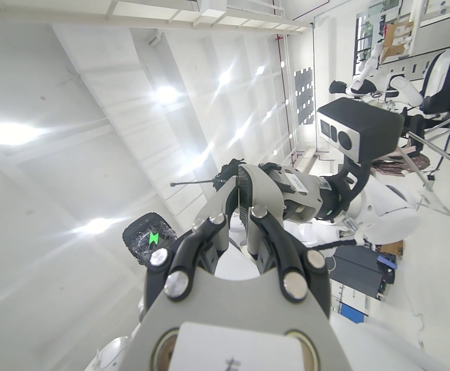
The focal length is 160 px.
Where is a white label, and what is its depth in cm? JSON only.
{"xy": [202, 347], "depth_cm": 4.8}
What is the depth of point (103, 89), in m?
2.060
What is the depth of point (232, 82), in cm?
410.9
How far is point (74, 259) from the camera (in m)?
2.158
